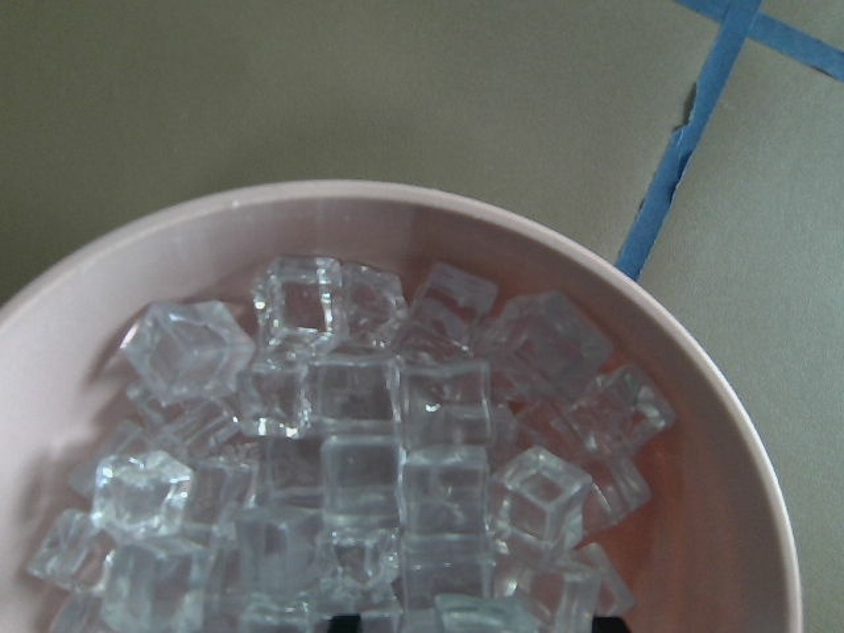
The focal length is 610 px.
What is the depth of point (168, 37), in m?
0.217
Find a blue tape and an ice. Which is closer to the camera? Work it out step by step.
Blue tape: pixel (733, 23), depth ≈ 22.4 cm
Ice: pixel (189, 350), depth ≈ 16.1 cm
Compare the depths: 16.1 < 22.4
Closer to the camera: ice
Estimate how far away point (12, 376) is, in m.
0.137
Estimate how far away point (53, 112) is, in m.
0.217
